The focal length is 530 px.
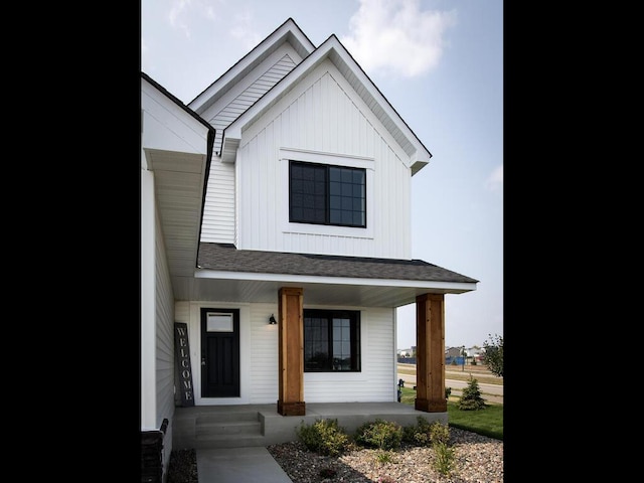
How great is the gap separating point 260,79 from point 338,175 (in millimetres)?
2892

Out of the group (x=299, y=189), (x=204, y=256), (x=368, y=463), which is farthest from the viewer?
(x=299, y=189)

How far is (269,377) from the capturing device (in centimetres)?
1086

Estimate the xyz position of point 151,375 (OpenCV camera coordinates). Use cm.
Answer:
(-144, 113, 450)

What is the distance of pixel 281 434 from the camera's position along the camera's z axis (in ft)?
28.7

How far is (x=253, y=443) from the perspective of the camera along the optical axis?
862cm

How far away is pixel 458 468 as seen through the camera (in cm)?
725

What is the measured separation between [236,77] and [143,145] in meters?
8.00

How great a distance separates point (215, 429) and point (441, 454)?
3.81m

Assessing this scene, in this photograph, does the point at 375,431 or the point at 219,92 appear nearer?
the point at 375,431

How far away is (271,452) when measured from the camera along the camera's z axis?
8211 millimetres

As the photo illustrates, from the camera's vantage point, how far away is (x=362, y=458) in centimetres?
788

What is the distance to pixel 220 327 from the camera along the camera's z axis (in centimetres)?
1085

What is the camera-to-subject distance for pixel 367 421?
363 inches

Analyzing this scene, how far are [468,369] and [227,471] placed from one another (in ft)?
47.1

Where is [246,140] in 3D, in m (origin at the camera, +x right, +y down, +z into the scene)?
(-1.49, -1.98, 10.42)

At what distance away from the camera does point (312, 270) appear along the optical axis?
905 centimetres

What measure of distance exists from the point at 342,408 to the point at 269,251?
10.8ft

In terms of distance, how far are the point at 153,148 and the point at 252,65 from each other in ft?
27.0

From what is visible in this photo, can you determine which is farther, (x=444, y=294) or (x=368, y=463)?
(x=444, y=294)

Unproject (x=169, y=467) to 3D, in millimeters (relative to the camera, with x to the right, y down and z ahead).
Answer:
(-2047, 3033, 7156)

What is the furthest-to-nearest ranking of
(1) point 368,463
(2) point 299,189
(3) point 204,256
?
(2) point 299,189
(3) point 204,256
(1) point 368,463

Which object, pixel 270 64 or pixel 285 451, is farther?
pixel 270 64
